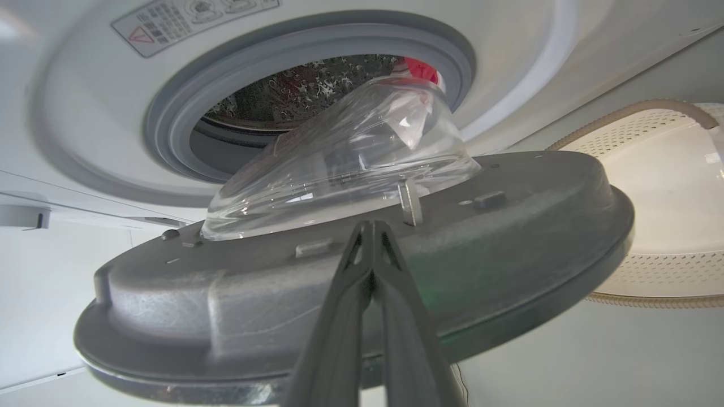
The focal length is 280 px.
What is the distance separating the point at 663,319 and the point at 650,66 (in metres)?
0.357

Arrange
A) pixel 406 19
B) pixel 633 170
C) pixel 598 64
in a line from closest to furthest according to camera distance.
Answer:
pixel 406 19
pixel 598 64
pixel 633 170

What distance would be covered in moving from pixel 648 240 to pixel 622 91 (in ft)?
0.741

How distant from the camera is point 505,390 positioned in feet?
2.538

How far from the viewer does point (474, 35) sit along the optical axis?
0.204 m

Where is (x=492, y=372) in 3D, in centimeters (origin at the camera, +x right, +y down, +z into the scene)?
(40.0, 45.8, 83.5)

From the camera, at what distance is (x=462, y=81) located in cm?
25.2

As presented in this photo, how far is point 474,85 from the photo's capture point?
27.2 centimetres

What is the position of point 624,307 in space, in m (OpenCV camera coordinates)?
(0.434, 0.139, 0.439)

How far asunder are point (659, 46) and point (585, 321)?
18.65 inches

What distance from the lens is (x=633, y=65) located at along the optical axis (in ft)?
0.857

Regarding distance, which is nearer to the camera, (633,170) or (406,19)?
(406,19)

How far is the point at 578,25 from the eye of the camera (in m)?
0.189

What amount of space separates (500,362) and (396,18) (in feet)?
2.928

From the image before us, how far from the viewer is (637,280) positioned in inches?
15.82

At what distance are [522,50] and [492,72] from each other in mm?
33

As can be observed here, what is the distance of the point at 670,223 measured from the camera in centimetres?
35.8

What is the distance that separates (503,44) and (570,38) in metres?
0.048

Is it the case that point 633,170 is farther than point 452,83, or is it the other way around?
point 633,170

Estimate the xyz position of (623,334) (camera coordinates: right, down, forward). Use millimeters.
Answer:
(439, 187, 445)

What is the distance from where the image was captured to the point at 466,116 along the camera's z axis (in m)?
0.337

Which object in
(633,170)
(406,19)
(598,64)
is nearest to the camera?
(406,19)
